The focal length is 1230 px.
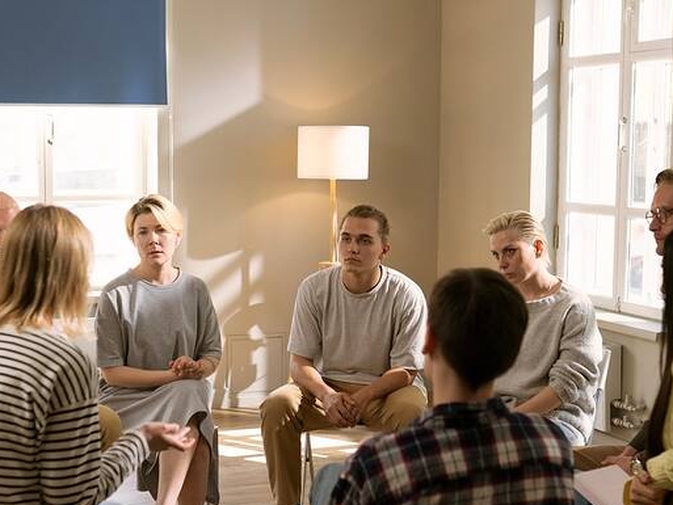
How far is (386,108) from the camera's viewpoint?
25.0ft

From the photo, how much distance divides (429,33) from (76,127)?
226 centimetres

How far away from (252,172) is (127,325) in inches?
112

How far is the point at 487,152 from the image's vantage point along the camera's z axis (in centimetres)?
725

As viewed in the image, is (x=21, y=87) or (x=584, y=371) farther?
(x=21, y=87)

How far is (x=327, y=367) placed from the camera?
16.1ft

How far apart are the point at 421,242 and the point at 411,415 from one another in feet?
10.4

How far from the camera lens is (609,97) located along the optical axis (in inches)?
255

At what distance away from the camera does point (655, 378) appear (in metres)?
5.85

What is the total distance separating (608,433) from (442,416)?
13.4 feet

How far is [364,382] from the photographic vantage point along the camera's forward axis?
4.85 m

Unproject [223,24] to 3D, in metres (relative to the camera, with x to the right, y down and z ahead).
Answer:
(-0.66, -1.33, 7.19)

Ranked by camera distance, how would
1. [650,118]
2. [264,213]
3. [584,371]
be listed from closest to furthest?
[584,371] → [650,118] → [264,213]

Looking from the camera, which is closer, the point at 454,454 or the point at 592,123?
the point at 454,454

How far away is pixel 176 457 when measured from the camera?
4.47 m

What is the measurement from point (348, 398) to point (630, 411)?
1.91m

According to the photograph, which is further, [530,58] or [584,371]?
[530,58]

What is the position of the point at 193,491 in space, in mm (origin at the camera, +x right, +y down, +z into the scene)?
(-536, 894, 4553)

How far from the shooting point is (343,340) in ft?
16.0

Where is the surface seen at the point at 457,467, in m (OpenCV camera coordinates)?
(0.22, 0.40, 2.28)

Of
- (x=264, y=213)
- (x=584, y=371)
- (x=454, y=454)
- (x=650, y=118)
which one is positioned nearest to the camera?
(x=454, y=454)

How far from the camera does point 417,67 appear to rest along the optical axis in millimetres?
7674

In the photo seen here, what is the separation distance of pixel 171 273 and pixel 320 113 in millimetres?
3000
